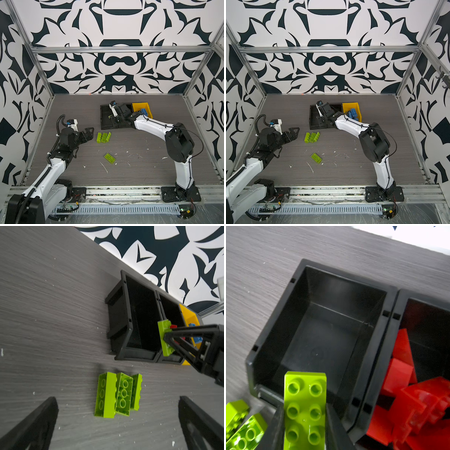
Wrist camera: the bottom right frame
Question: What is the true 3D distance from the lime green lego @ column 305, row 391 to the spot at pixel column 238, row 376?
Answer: 17.6 centimetres

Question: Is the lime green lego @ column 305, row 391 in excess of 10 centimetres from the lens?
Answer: no

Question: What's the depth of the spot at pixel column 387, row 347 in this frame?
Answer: 13.1 centimetres

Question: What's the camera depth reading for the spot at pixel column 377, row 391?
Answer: 11.8 centimetres

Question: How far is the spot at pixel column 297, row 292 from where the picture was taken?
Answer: 15.9 centimetres

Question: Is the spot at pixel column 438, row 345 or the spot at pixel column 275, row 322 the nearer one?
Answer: the spot at pixel column 275, row 322

